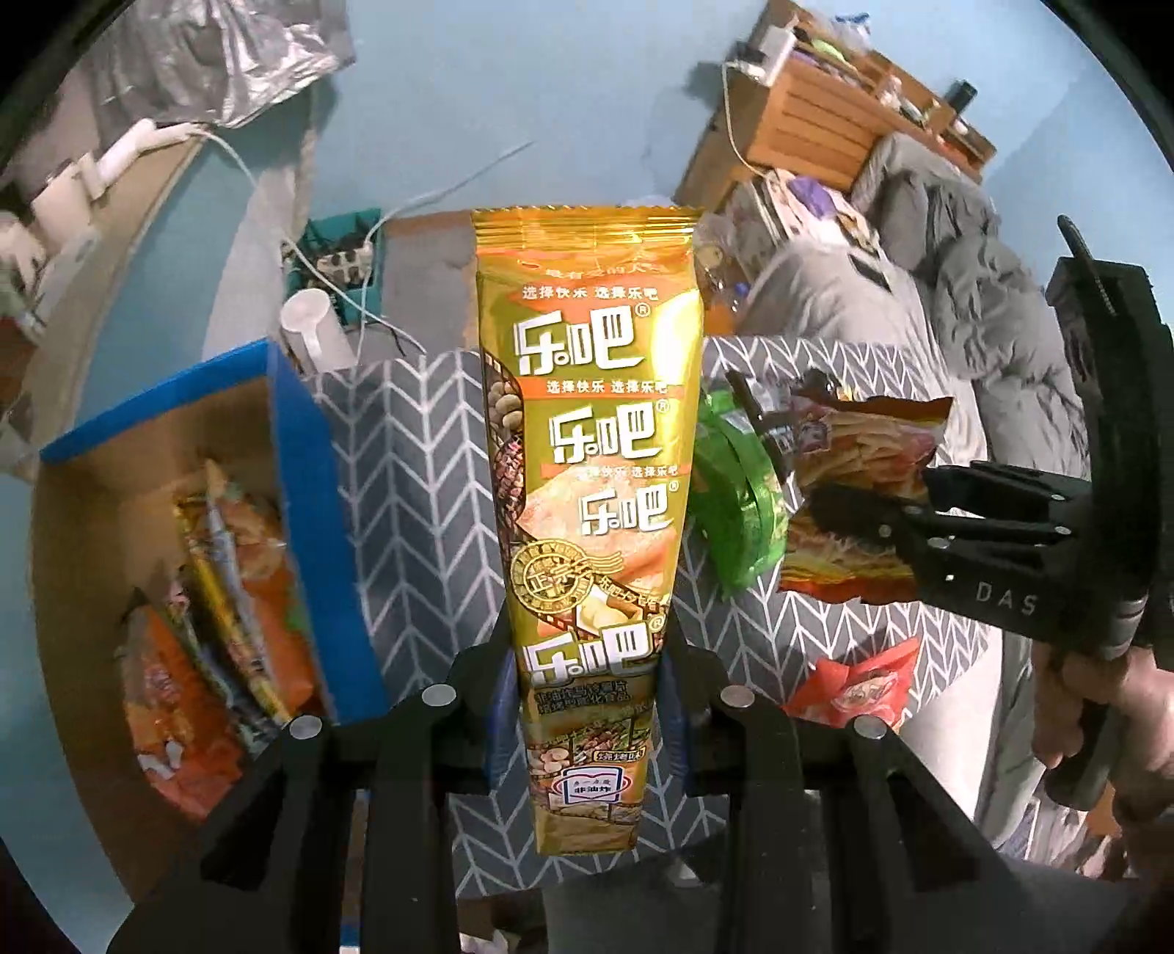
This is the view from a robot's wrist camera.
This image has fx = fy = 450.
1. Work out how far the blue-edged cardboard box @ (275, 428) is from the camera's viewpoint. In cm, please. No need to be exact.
16
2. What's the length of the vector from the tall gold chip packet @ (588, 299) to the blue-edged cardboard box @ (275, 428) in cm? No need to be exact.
16
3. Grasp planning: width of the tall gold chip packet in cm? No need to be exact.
4
